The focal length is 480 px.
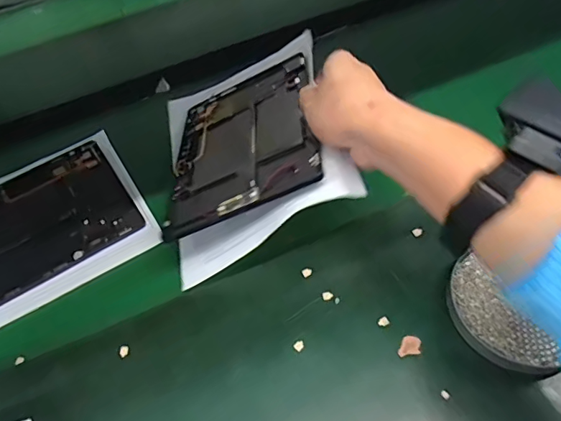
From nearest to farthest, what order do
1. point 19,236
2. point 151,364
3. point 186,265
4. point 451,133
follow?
1. point 451,133
2. point 151,364
3. point 186,265
4. point 19,236

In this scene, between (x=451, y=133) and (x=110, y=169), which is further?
(x=110, y=169)

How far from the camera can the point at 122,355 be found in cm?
40.8

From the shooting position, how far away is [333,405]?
38.0cm

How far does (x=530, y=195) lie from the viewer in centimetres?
29.0

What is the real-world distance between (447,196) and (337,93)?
0.115m

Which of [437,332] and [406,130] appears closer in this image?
[406,130]

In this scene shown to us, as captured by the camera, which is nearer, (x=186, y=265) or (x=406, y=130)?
(x=406, y=130)

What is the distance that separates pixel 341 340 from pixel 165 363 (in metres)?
0.150

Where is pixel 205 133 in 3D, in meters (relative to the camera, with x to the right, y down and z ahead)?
(-0.083, -0.085, 0.534)

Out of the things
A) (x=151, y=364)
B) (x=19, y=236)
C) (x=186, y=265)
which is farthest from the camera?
(x=19, y=236)

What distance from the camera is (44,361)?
16.25 inches

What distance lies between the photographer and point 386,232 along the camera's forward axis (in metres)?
0.467

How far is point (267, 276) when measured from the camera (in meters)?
0.447

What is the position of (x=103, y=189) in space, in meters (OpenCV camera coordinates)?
(-0.197, -0.024, 0.527)

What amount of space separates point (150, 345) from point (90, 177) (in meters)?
0.227

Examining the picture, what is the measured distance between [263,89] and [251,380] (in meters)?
0.311

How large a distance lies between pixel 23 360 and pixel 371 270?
12.66 inches

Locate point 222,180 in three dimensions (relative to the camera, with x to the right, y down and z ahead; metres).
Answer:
(-0.054, -0.028, 0.446)

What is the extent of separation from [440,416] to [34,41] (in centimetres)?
86.1

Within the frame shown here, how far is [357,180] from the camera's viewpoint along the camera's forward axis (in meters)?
0.404

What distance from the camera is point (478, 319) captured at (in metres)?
0.402

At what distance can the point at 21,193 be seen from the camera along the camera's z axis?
1.778 ft
